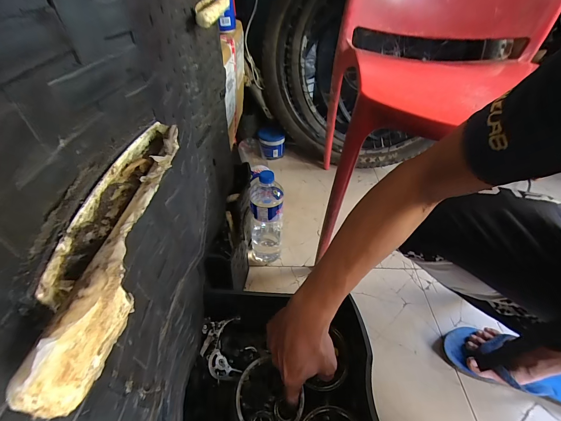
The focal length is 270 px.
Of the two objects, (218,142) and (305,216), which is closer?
(218,142)

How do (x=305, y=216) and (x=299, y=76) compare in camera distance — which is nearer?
(x=305, y=216)

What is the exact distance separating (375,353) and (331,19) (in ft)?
3.338

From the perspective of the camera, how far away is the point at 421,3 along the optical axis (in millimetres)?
614

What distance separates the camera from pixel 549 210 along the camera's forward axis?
39.4cm

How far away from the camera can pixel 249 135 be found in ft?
3.392

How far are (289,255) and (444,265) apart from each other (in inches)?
14.83

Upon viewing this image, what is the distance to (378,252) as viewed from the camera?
0.338 m

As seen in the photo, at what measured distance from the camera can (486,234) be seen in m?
0.414

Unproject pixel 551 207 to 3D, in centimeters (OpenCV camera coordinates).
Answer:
(40.1, -0.5, 39.9)

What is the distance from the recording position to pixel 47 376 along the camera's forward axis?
5.8cm

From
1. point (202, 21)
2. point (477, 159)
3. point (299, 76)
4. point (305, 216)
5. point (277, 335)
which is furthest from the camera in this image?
point (299, 76)

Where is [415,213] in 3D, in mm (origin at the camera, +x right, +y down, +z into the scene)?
(175, 4, 348)

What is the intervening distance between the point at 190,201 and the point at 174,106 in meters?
0.072

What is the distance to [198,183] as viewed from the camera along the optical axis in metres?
0.259

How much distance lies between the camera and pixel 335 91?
0.757 m

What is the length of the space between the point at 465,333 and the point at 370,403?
36.6 cm

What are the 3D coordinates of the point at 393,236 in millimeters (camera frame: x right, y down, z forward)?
(144, 34, 343)

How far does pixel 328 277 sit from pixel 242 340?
0.976 ft

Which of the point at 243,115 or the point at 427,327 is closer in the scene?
the point at 427,327

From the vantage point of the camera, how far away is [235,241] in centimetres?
65.3

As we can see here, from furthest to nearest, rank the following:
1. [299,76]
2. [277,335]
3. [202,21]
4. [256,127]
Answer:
1. [256,127]
2. [299,76]
3. [277,335]
4. [202,21]

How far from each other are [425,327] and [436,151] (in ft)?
1.510
